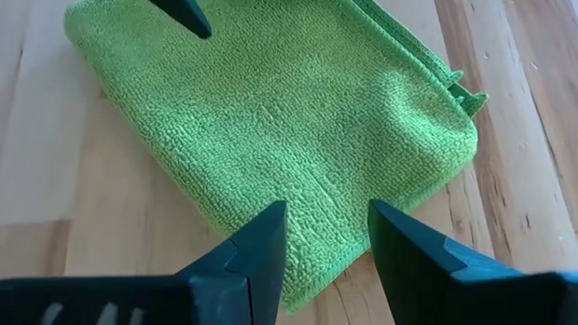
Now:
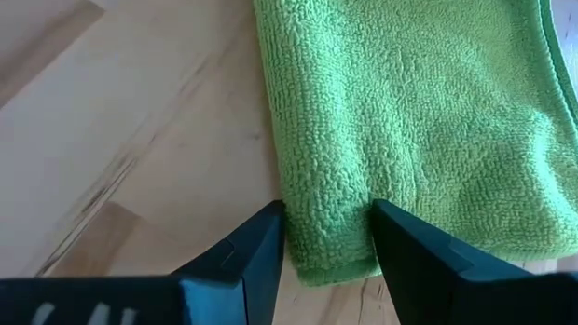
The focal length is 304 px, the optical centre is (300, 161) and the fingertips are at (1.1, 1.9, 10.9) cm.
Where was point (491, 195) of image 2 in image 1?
[383, 164]
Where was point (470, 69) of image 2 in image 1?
[320, 77]
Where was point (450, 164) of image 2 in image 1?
[345, 161]
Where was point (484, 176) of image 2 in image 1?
[372, 154]
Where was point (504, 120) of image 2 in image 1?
[365, 100]
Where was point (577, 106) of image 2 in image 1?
[417, 41]
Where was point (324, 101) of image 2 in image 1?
[226, 195]
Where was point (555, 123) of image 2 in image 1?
[405, 70]
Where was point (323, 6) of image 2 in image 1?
[192, 123]
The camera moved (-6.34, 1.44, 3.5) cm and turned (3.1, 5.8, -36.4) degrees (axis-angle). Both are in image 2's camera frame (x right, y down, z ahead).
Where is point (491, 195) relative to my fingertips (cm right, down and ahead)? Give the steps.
Same point in image 1: (383, 164)
Lens distortion: small
With the camera's turn undone = (383, 164) rotated by (-3.1, -5.8, 36.4) degrees = (330, 218)
Disparity in x = 330 − 491 = -161 px
Pixels from centre = 330 − 300 = 30 px
Depth = (focal length × move right − pixels from centre × move ahead) / disparity = (304 × (-6.34) − 30 × 3.5) / (-161) = (-1927.36 − 105) / (-161) = -2032.36 / (-161) = 12.6 cm
Right of the camera = (x − centre x) × depth / focal length = (491 − 300) × 12.6 / 304 = 7.9 cm
Down from the camera = (y − centre y) × depth / focal length = (195 − 161) × 12.6 / 304 = 1.4 cm
From the fingertips = (right, down, depth) − fingertips = (7.9, 1.4, 12.6) − (1.1, 1.9, 10.9) = (6.8, -0.5, 1.7) cm
If I closed now, would that point be between the fingertips? no
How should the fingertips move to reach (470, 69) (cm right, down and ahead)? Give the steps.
Same point in image 1: (320, 77)
Lens distortion: small
With the camera's turn undone = (320, 77) rotated by (-3.1, -5.8, 36.4) degrees = (331, 112)
Disparity in x = 331 − 470 = -139 px
Pixels from centre = 331 − 300 = 31 px
Depth = (focal length × move right − pixels from centre × move ahead) / disparity = (304 × (-6.34) − 31 × 3.5) / (-139) = (-1927.36 − 108.5) / (-139) = -2035.86 / (-139) = 14.6 cm
Right of the camera = (x − centre x) × depth / focal length = (470 − 300) × 14.6 / 304 = 8.2 cm
Down from the camera = (y − centre y) × depth / focal length = (69 − 161) × 14.6 / 304 = -4.4 cm
From the fingertips = (right, down, depth) − fingertips = (8.2, -4.4, 14.6) − (1.1, 1.9, 10.9) = (7.1, -6.3, 3.7) cm
If I closed now, would that point be between the fingertips? no
